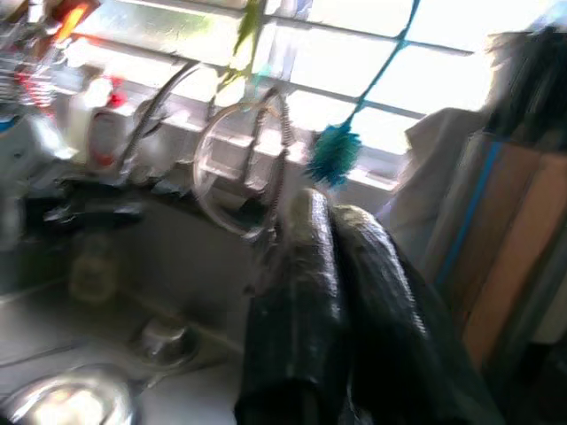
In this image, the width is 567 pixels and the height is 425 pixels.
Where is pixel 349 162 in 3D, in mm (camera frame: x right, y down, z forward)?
(84, -54, 447)

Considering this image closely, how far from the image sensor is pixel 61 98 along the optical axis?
766 millimetres

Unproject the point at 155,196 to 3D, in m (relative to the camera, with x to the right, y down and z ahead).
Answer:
(-0.247, -0.017, 0.675)

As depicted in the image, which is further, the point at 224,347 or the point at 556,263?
the point at 224,347

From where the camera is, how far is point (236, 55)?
62.7cm

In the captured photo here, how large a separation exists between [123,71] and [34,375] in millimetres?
569

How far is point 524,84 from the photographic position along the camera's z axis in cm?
36.0

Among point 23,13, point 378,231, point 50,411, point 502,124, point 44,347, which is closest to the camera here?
point 378,231

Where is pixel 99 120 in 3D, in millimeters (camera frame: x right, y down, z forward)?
(-368, -168, 697)

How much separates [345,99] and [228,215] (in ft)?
0.956

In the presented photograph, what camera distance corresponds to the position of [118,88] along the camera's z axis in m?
0.707

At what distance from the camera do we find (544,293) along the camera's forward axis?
290 mm

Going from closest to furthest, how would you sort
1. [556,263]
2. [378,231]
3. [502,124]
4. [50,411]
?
[378,231], [556,263], [502,124], [50,411]

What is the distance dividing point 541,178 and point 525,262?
0.232 feet

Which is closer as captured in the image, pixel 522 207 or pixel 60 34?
pixel 522 207

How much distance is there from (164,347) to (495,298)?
510 millimetres

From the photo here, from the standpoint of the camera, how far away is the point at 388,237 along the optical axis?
0.233ft

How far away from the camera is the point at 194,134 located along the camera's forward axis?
68.9 cm

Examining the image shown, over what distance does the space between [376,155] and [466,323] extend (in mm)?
338

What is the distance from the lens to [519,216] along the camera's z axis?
11.44 inches

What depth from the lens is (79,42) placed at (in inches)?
30.34

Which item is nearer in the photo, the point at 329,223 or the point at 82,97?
the point at 329,223

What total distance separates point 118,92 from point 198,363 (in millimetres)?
547
